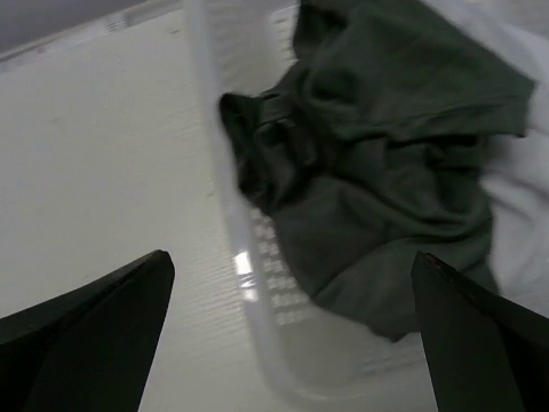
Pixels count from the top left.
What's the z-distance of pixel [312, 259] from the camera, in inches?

10.1

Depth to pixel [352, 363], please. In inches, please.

12.3

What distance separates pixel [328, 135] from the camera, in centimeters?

26.7

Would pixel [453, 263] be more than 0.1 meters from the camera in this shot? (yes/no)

Yes

